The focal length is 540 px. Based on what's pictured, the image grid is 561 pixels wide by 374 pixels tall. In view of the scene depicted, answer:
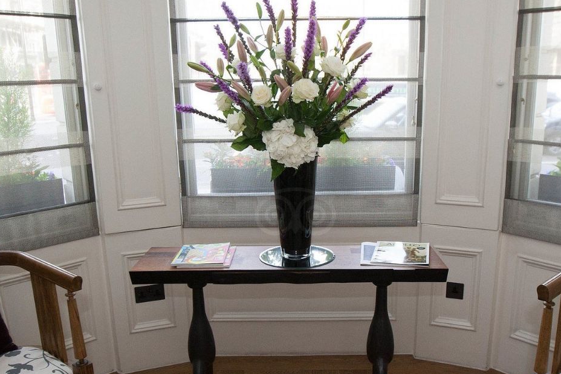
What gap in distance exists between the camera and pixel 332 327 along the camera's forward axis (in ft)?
9.31

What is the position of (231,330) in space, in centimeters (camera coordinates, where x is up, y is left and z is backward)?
(-77, 26, -286)

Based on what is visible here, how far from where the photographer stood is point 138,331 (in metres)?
2.73

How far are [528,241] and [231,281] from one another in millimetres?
1392

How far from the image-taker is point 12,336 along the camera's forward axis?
2.38 meters

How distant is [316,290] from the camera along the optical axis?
280 cm

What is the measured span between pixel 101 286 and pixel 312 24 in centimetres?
163

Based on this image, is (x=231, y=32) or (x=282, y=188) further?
(x=231, y=32)

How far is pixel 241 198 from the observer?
8.87 ft

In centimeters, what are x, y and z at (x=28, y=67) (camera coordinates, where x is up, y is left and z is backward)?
(51, 108, -241)

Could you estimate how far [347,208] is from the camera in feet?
8.86

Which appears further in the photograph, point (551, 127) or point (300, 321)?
point (300, 321)

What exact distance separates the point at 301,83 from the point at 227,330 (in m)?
1.54

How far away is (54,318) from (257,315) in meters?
1.14

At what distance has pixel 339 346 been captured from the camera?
112 inches

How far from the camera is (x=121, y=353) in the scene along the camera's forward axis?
8.92ft

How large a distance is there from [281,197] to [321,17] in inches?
38.5

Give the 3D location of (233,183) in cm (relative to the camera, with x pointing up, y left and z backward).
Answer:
(1, 23, -271)

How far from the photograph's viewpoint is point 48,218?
8.03ft

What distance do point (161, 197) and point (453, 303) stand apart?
1553 mm

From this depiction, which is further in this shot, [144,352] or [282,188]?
[144,352]
